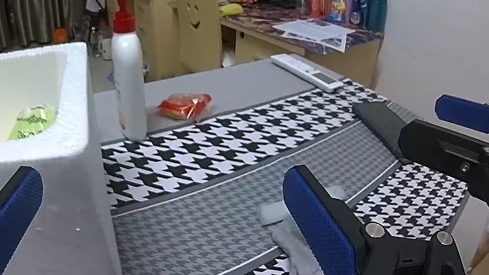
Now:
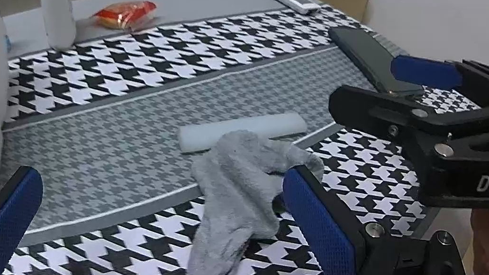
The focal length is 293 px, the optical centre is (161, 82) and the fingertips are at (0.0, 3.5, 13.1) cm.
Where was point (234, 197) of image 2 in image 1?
[307, 252]
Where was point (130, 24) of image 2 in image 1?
[194, 117]
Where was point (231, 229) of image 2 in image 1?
[313, 272]
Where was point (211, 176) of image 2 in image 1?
[288, 240]
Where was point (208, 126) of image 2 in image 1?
[277, 204]
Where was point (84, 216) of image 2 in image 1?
out of view
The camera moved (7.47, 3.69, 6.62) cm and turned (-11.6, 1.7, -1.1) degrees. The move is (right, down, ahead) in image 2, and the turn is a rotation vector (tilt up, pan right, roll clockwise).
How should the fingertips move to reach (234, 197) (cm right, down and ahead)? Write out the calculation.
Match in image 1: (307, 252)
Lens distortion: too large to triangulate
Depth by eye ~ 15.5 cm
Right of the camera ~ 4.1 cm
Down from the camera ~ 6.6 cm
Offset = (right, down, depth) - fingertips = (4.1, 6.6, 15.5) - (0.0, 3.5, 13.1) = (4.1, 3.1, 2.4) cm
Between the fingers? no
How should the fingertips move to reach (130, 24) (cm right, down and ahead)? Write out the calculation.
Match in image 1: (194, 117)
Lens distortion: small
Without the rotation = (194, 117) rotated by (11.6, -1.7, 1.1) degrees = (185, 58)
Disparity in x = 185 - 130 = 55 px
Pixels from centre = 185 - 161 = 24 px
Depth = (focal length * move right - pixels from centre * move ahead) / disparity = (293 * 7.47 - 24 * 6.62) / 55 = (2188.71 - 158.88) / 55 = 2029.83 / 55 = 36.9 cm
Right of the camera ~ -4.0 cm
Down from the camera ~ -7.5 cm
Offset = (right, down, depth) - fingertips = (-4.0, -7.5, 36.9) - (0.0, 3.5, 13.1) = (-4.0, -11.0, 23.8) cm
Between the fingers? no
